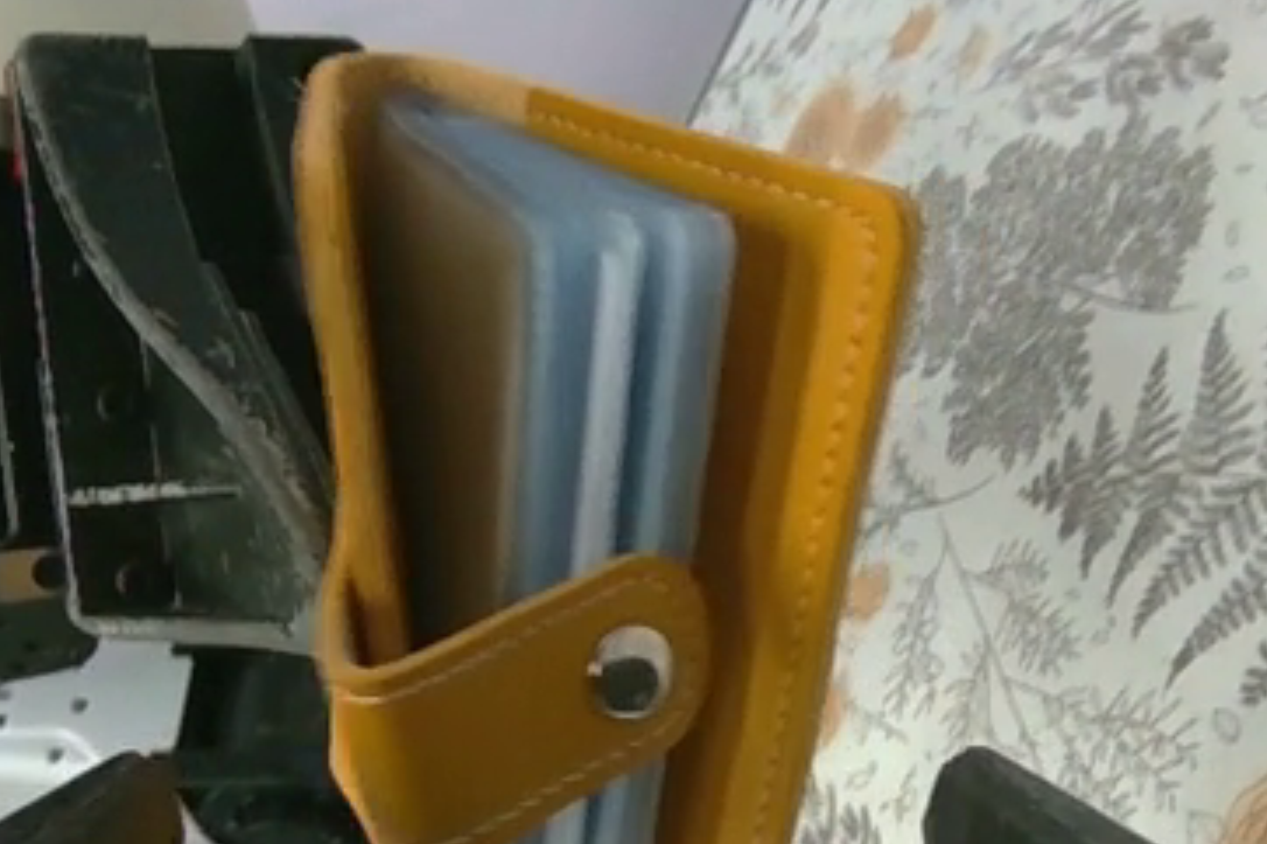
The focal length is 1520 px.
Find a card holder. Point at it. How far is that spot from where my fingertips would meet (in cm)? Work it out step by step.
Where the fingertips would meet: pixel (552, 782), depth ≈ 14.9 cm
Card holder: pixel (488, 726), depth ≈ 14.3 cm
Ahead = object depth - fingertip depth = 14.3 - 14.9 = -0.6 cm
Right of the fingertips ≈ -0.6 cm
Down from the fingertips ≈ -0.6 cm
Total distance = √(ahead² + right² + down²) = √((-0.6)² + (-0.6)² + (-0.6)²) = 1.0 cm
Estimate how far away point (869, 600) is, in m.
0.457
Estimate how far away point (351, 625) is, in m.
0.150
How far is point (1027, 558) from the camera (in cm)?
40.3
